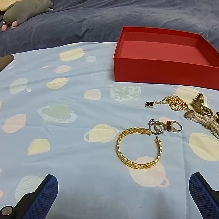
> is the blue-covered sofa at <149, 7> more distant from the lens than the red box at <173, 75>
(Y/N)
Y
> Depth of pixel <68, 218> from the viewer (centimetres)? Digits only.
13.3
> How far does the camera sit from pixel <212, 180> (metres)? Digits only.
0.153
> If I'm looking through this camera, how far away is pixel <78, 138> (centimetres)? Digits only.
20.9
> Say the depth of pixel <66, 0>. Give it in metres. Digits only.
1.132
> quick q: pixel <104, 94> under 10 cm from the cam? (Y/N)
N
